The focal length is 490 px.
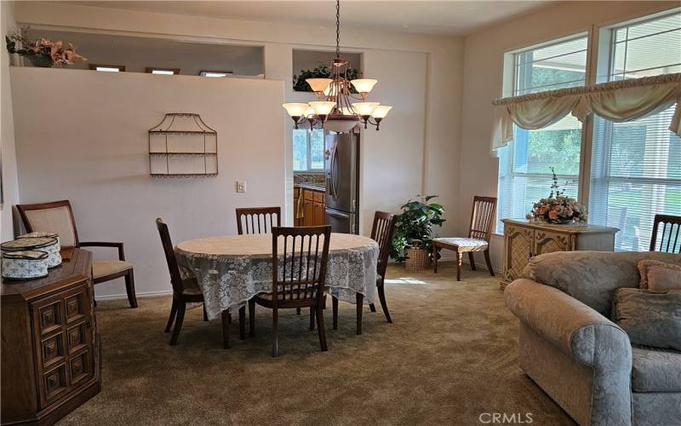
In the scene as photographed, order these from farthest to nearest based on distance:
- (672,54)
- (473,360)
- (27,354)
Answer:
(672,54)
(473,360)
(27,354)

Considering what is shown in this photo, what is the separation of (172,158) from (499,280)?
3785 millimetres

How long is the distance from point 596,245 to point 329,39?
12.2 ft

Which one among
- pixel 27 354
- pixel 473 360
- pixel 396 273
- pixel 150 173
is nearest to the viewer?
pixel 27 354

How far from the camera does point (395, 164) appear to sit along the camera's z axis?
6457 mm

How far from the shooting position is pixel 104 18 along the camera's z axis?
5055mm

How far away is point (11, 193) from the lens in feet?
13.7

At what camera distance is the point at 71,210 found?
4.63 meters

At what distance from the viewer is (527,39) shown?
5504mm

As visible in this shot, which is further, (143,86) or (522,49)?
(522,49)

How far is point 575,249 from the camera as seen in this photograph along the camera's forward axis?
4281 millimetres

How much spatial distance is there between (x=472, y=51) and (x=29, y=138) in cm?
512

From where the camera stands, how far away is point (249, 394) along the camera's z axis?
114 inches

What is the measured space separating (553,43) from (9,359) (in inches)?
215

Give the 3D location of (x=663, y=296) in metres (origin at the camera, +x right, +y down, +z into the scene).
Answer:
(1.76, 0.46, 2.68)

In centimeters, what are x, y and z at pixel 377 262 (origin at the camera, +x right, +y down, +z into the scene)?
(30, 41, 402)

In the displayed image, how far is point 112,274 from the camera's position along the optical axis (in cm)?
421

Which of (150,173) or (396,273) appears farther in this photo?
(396,273)

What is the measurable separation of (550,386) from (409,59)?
467 cm

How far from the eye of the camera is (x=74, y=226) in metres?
4.52

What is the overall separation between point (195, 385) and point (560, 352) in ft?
6.96

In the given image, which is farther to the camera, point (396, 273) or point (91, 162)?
point (396, 273)

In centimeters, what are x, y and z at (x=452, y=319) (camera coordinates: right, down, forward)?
(97, 91, 426)
